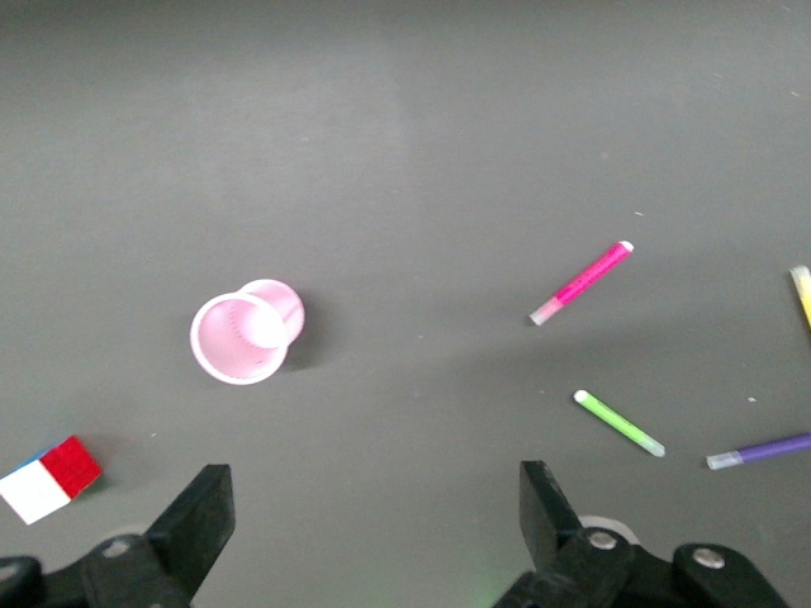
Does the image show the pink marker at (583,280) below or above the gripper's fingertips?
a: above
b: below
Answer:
a
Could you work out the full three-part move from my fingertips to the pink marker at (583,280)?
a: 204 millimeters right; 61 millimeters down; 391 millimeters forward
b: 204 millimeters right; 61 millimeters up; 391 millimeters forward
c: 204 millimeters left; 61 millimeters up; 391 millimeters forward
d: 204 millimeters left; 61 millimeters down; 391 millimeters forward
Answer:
b
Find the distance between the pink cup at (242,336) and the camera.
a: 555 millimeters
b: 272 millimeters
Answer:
a
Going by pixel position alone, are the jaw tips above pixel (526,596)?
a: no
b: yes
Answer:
b
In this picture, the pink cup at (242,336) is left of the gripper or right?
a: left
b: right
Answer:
a
